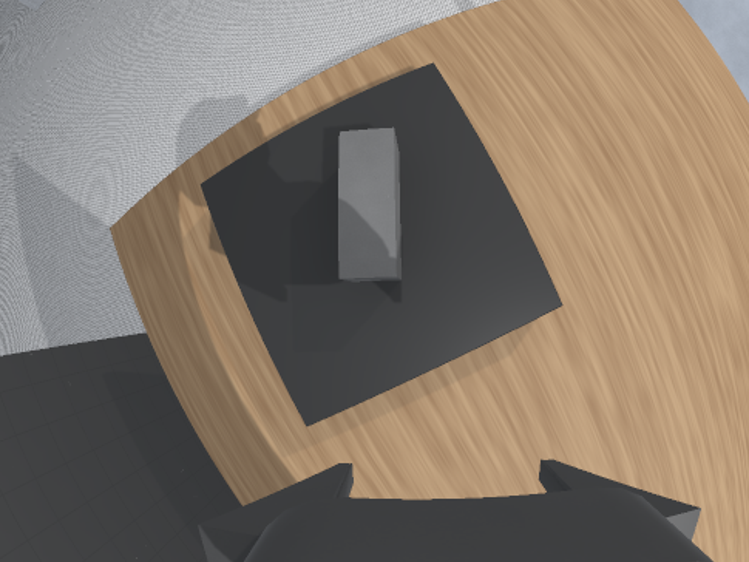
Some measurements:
Prompt: Seen from my wrist camera, is the block at [369, 206] above or below my line, and how far, in m?
Response: Up: 0.107 m

Prompt: The box at [443, 249]: nearer than 0.3 m to the end effector's fingertips?
Response: Yes

Prompt: Would you say the block at [369, 206] is left or right of the gripper?
Response: Left

Prompt: Looking at the image, is the point at [254, 337] situated on the gripper's left or right?
Response: Left

Prompt: TCP to the point at [431, 201], side/vertical/depth components, in m?
Response: Left: 0.001 m / up: 0.119 m / forward: 0.117 m

Prompt: If I want the jaws centered on the point at [254, 337] vertically in the wrist view, how far up or down do I go, in m?
Response: Up: 0.030 m

Prompt: What's the approach distance from the fingertips to the block at [369, 206], in m?
Response: 0.080 m

